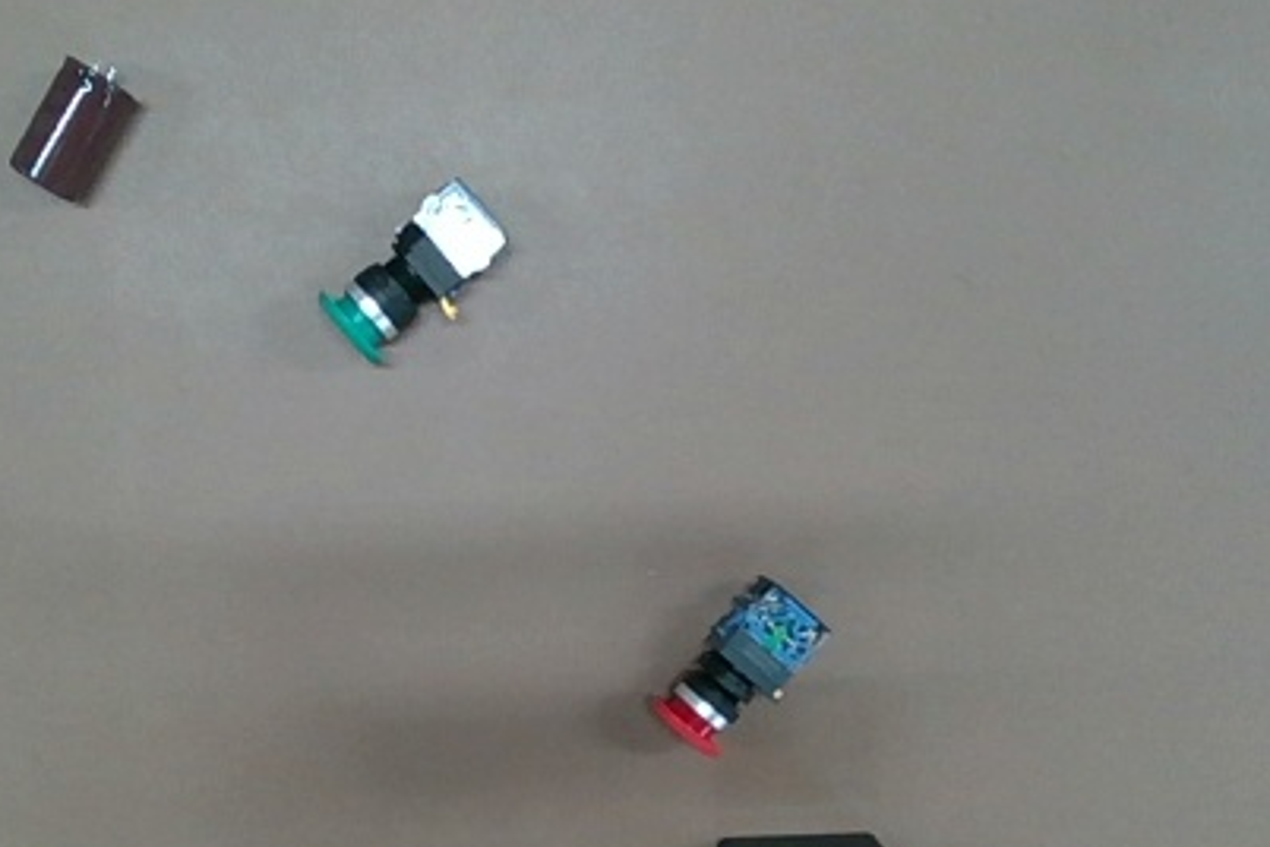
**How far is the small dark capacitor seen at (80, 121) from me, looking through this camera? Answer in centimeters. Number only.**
49.1

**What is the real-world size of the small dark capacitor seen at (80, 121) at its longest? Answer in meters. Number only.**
0.053

